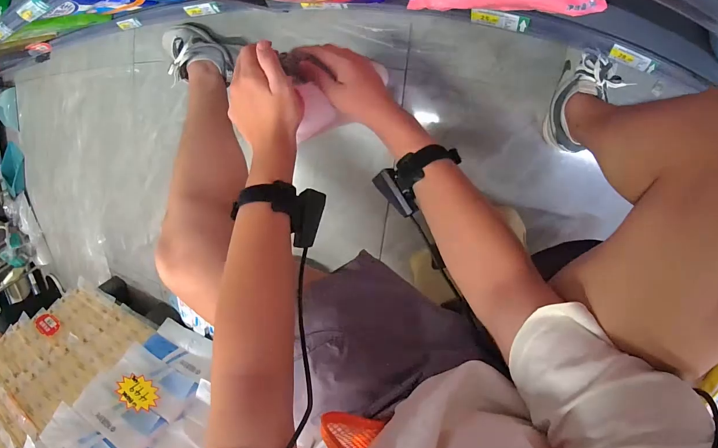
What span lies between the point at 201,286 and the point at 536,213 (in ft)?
1.947

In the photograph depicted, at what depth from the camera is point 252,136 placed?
1.286 ft

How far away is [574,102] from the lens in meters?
0.463

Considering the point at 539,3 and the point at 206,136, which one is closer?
the point at 539,3

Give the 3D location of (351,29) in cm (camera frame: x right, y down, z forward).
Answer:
(-0.9, -38.3, 62.8)

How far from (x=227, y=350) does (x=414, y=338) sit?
0.809 ft

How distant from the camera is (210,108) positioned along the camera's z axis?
0.572 m

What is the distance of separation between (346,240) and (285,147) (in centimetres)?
42.7

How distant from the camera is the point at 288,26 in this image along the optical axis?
0.658 meters

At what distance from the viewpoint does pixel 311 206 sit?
417 mm

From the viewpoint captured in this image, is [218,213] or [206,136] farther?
[206,136]

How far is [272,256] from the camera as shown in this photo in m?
0.335

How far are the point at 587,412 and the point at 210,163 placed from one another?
55.1 cm

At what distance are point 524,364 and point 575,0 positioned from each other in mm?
465

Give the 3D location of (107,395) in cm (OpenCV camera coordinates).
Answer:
(-63.6, 45.0, 67.0)

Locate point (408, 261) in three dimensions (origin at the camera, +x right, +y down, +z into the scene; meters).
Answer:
(0.110, 0.083, 0.782)

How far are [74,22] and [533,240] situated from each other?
115.2 cm

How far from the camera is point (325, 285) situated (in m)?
0.484

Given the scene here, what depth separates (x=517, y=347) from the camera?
0.291 metres

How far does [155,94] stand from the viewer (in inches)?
31.73
